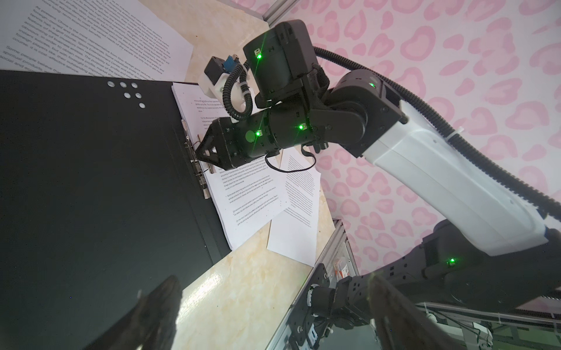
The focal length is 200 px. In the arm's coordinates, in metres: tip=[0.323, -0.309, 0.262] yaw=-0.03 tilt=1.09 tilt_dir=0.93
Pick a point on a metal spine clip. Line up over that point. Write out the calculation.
Metal spine clip: at (195, 164)
Where the gripper would land: (124, 266)
Offset right in the picture ~ 0.073 m
Offset up in the picture ~ 0.153 m
Picture right, in the arm's axes = (cos(yaw), sin(yaw)) = (cos(-0.03), sin(-0.03)) = (1.000, -0.030)
Picture up, in the arm's axes = (-sin(yaw), cos(yaw)) = (0.030, 1.000)
Move = offset right * picture right + offset up * picture up = 0.073 * (1.000, -0.030) + 0.153 * (0.030, 1.000) = (0.078, 0.151) m
New position = tip + move = (0.323, -0.309) + (0.078, 0.151) = (0.401, -0.158) m
Distance to move = sqrt(0.078**2 + 0.151**2) = 0.170 m
Lined up before moving (within 0.02 m)? 0.170 >= 0.02, so no
